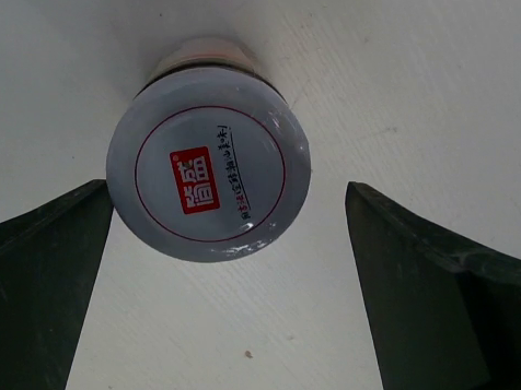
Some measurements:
What is the distance between the camera and the lid at (210, 170)? A rough figure will do. Write numbers in words.

Twelve centimetres

Does the lid at (210, 170) measure less than 9 centimetres from side to side? Answer yes or no.

Yes

